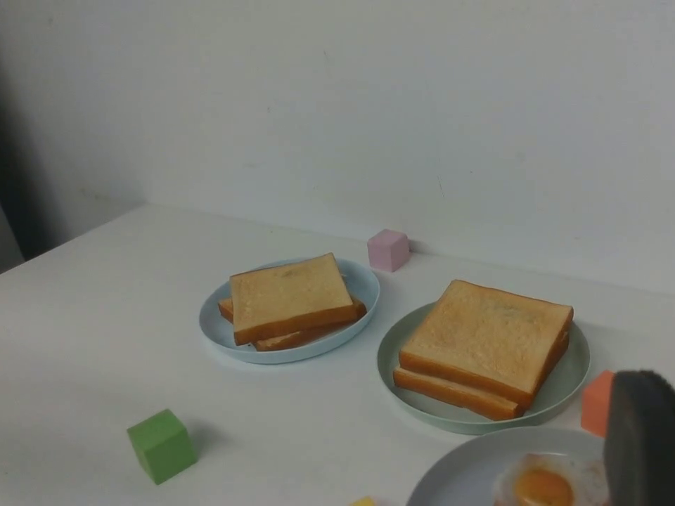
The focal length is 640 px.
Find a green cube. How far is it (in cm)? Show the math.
Pixel: (159, 438)
Edge pixels: (148, 418), (177, 473)
Apparent span = sqrt((177 - 148)^2 + (473 - 418)^2) = 62 px
Physical span ≈ 4.8 cm
Distance = focal length * physical span / apparent span = 640 * 4.8 / 62 = 49.5 cm
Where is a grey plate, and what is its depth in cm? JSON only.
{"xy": [447, 417], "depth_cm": 51.8}
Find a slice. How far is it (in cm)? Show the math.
Pixel: (484, 403)
Edge pixels: (393, 373), (520, 416)
Apparent span = sqrt((520 - 393)^2 + (416 - 373)^2) = 134 px
Physical span ≈ 11.4 cm
Distance = focal length * physical span / apparent span = 640 * 11.4 / 134 = 54.4 cm
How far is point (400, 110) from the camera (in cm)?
70.7
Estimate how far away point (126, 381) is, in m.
0.60
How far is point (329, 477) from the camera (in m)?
0.48
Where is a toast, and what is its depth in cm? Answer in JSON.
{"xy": [488, 343], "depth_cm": 53.5}
